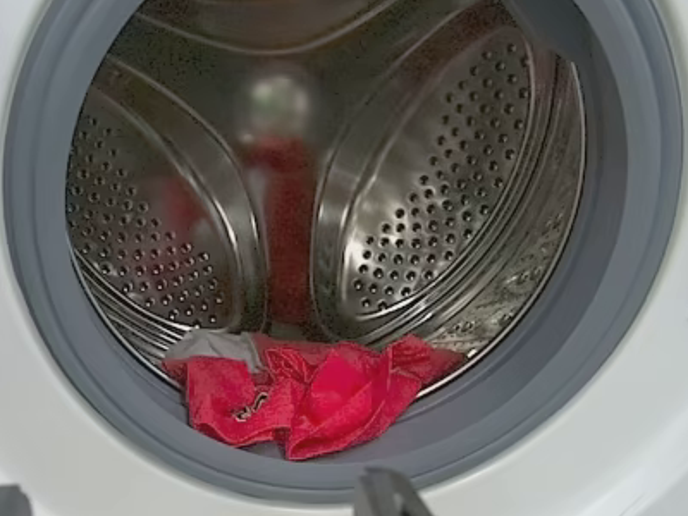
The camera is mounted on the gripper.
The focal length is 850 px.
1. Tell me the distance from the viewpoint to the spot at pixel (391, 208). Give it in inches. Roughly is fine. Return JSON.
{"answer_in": 30}
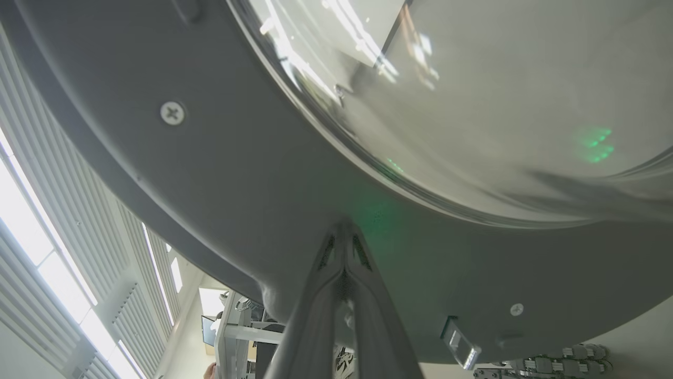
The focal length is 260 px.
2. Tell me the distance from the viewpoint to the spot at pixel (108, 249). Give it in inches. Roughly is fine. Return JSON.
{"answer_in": 72}
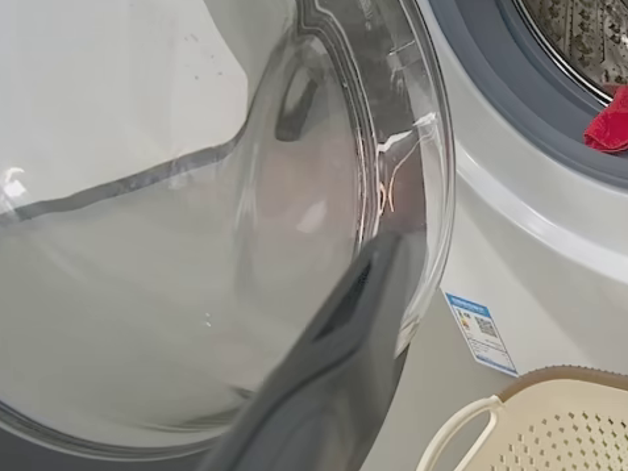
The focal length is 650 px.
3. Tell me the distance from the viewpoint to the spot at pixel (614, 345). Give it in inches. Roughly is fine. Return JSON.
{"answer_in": 21}
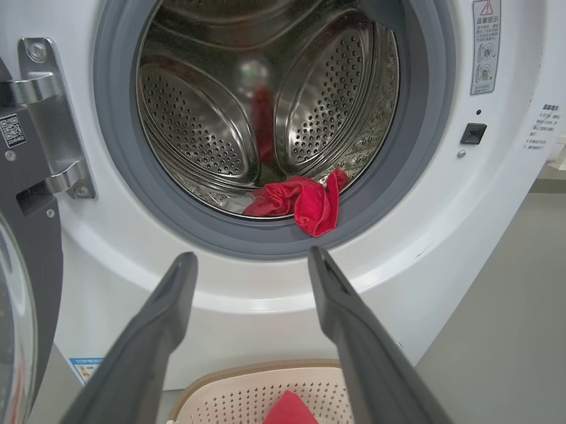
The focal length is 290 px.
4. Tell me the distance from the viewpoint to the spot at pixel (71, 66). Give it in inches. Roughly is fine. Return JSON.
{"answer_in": 8}
